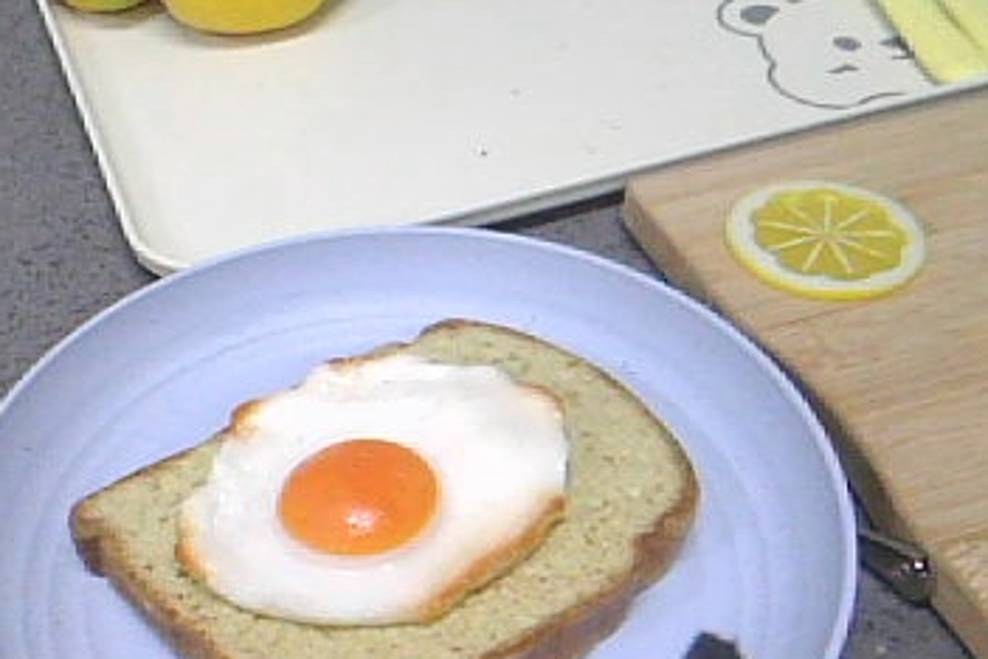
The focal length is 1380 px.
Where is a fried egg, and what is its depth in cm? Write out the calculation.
Position in the image: (370, 491)
Opposite edges: (201, 488), (564, 488)
Span in pixels = 564 - 201 = 363 px
True span ~ 9.2 cm
Distance = focal length * true span / span in pixels = 1380 * 9.2 / 363 = 35.0 cm
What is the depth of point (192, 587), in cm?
33.9
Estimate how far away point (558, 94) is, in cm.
52.4
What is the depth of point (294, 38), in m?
0.567
